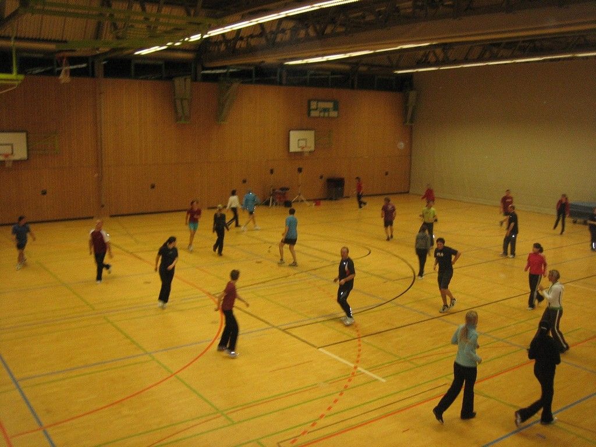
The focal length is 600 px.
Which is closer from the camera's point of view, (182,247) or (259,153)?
(182,247)

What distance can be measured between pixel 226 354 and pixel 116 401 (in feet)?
7.90

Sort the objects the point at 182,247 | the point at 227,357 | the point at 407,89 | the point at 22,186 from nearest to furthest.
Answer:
the point at 227,357 → the point at 182,247 → the point at 22,186 → the point at 407,89

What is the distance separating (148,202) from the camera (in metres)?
27.3

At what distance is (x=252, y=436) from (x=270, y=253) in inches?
453

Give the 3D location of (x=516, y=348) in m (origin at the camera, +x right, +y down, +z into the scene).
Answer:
(4.20, 2.40, 11.57)

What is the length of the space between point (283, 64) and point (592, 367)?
23.4m

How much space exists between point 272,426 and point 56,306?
24.4 feet

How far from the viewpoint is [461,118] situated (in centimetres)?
3362

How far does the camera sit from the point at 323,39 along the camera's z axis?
22.0m

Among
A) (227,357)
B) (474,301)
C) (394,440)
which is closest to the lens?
(394,440)

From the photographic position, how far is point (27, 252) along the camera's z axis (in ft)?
63.3

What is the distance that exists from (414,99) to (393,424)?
29.5 m

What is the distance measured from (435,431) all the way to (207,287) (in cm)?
837

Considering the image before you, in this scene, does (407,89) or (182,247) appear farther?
(407,89)

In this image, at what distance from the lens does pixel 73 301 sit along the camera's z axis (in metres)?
14.1

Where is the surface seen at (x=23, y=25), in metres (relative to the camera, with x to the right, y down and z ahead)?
(-10.08, -7.26, 22.14)

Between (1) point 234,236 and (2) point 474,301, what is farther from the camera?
(1) point 234,236

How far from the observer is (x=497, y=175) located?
1270 inches

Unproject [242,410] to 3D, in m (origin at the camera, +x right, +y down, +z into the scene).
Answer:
(-0.81, 2.73, 8.84)

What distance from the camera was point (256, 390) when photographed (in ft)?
31.2

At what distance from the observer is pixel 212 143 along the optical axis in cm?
2880

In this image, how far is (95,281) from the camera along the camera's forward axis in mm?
15898
